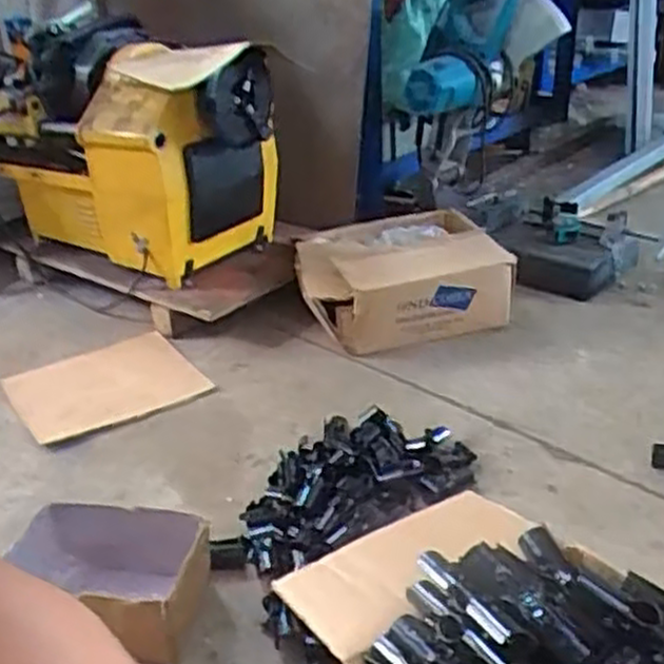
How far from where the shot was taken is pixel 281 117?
6.215 feet

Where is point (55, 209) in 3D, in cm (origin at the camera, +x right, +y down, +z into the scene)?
(-58.4, -25.9, 177.8)

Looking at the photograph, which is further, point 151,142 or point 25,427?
point 151,142

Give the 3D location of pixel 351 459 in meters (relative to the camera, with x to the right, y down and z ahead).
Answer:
(0.027, 0.176, 1.172)

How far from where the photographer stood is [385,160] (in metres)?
2.17

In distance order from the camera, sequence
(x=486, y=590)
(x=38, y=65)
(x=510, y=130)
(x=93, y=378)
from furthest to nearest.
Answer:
(x=510, y=130)
(x=38, y=65)
(x=93, y=378)
(x=486, y=590)

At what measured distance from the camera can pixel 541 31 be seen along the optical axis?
5.820 feet

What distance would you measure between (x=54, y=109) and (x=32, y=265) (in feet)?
1.23

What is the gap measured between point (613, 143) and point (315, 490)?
1.83 m

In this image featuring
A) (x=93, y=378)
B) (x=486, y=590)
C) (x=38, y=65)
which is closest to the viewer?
(x=486, y=590)

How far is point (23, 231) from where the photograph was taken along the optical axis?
1882 millimetres

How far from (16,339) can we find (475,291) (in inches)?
34.74

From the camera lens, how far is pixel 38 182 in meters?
1.78

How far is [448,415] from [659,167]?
1346 millimetres

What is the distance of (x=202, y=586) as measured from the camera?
987mm

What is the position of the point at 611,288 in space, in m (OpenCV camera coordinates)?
(0.568, -0.089, 1.732)

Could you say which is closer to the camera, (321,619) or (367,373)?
(321,619)

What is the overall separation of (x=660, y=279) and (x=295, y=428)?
2.795ft

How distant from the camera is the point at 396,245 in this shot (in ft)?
5.40

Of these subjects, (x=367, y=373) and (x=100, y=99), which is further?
(x=100, y=99)

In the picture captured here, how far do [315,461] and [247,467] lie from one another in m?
0.13

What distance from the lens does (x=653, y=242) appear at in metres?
1.68

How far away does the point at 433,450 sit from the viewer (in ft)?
3.92
